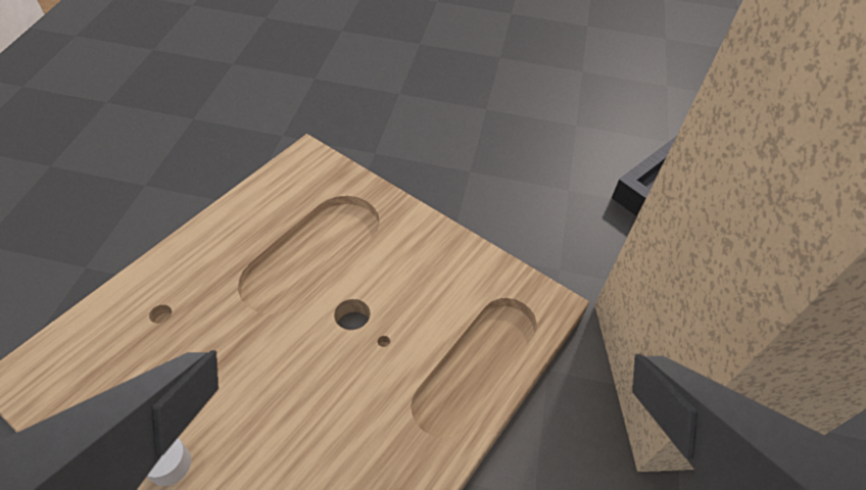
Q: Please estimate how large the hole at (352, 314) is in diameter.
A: 0.6 inches
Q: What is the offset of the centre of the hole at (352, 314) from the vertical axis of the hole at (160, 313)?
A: 3.0 inches
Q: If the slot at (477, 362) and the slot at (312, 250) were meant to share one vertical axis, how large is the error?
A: 3.4 inches
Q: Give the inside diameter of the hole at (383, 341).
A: 0.2 inches
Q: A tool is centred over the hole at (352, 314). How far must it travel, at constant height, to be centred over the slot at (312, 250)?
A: 1.5 inches
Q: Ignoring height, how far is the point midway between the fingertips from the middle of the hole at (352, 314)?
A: 2.6 inches
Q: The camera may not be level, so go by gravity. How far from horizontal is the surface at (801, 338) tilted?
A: 90°
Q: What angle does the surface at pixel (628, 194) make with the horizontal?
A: 90°
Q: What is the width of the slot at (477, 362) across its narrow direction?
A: 0.9 inches
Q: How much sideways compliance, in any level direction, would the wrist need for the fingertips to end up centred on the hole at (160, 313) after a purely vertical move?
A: 4.7 inches
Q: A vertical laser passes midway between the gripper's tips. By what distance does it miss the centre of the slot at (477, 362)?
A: 1.8 inches
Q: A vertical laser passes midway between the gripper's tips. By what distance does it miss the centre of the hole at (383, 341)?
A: 2.0 inches
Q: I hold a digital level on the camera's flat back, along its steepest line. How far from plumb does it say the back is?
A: 52°
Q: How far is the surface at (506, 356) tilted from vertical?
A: 90°
